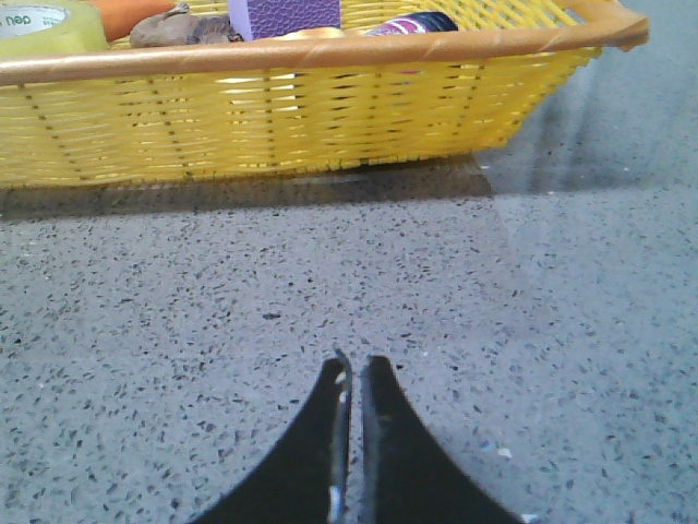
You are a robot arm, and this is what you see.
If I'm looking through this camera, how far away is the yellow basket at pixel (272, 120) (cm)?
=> It's 21.9 centimetres away.
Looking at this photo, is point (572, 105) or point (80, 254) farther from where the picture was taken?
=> Looks like point (572, 105).
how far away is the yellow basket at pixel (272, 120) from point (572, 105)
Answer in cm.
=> Somewhere around 21.2 centimetres.
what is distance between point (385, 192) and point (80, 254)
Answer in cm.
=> approx 13.6 centimetres
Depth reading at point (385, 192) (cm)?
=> Somewhere near 25.8 centimetres.
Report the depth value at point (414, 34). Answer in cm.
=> The depth is 19.2 centimetres.
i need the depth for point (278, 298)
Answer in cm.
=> The camera is 20.0 centimetres from point (278, 298).
